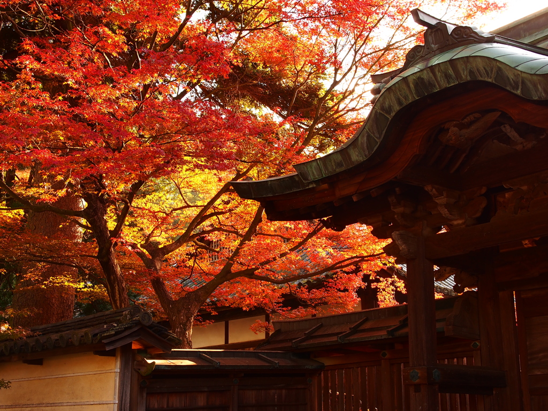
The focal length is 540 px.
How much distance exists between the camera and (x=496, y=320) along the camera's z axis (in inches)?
220

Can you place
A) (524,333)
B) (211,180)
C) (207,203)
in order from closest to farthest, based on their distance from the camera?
(524,333)
(207,203)
(211,180)

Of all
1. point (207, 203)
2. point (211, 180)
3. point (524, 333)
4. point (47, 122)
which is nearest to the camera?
point (524, 333)

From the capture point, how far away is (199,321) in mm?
15336

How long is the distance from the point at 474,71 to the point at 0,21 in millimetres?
13328

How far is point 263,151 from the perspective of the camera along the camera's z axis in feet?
34.6

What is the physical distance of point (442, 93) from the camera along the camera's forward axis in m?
4.21

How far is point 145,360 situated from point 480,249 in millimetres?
4502

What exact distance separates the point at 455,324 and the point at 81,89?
761cm

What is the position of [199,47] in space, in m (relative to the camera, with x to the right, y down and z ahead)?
(-1.47, -3.11, 10.52)

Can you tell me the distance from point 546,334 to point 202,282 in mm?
13548

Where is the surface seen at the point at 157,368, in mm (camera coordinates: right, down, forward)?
(-1533, 2136, 7016)

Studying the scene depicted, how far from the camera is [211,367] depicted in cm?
757

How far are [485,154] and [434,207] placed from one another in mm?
685

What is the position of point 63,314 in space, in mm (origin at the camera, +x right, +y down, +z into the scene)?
(-5626, 2917, 14336)

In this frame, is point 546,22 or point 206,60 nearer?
point 546,22

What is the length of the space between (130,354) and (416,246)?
14.1ft

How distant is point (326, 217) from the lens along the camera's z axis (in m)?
6.48

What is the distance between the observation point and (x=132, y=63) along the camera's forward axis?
467 inches

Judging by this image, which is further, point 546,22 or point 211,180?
point 211,180

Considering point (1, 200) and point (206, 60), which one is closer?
point (206, 60)

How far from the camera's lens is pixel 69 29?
40.1ft

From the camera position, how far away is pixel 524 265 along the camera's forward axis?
17.9 feet
